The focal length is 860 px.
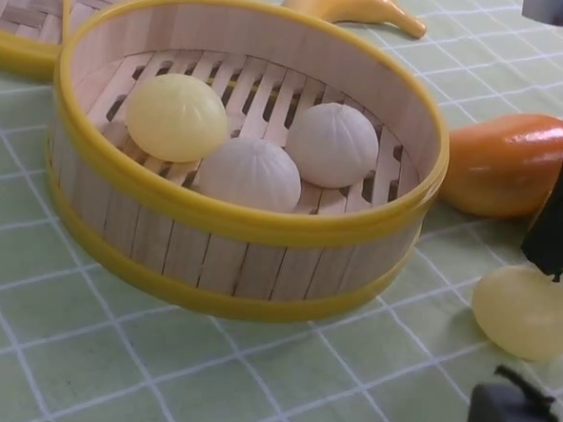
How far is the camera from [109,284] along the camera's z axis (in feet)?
1.38

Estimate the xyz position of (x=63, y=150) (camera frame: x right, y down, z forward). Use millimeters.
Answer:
(-110, -31, 429)

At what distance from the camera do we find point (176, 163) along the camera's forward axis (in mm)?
457

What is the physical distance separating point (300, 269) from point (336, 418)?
7.2 centimetres

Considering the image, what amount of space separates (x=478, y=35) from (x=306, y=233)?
432 mm

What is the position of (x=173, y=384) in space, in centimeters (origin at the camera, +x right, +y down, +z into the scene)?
(-4.9, 7.8, 38.4)

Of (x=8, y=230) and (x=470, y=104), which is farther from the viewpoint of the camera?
(x=470, y=104)

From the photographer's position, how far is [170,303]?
16.59 inches

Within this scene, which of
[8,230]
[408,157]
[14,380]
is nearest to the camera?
[14,380]

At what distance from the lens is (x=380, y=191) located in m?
0.50

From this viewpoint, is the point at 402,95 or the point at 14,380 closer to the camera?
the point at 14,380

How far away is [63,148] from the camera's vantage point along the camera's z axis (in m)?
0.43

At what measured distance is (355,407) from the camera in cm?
40.1

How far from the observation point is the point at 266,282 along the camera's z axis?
41.6 cm

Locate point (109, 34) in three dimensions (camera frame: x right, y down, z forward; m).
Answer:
(-0.102, -0.104, 0.505)

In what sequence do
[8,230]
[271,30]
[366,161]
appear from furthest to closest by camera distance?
[271,30], [366,161], [8,230]

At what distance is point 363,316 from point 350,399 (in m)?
0.06

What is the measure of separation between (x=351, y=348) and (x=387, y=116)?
17.9 centimetres

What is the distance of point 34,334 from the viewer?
0.38 meters

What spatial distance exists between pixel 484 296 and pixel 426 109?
0.12 metres

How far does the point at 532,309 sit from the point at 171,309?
0.18 metres

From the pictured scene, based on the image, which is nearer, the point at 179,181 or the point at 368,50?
the point at 179,181

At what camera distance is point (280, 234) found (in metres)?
0.40
